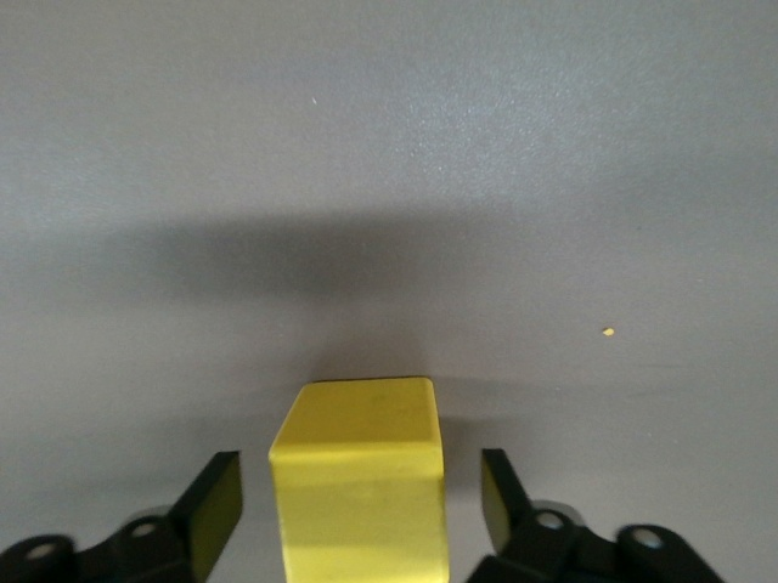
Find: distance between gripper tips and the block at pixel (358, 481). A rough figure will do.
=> 31 mm
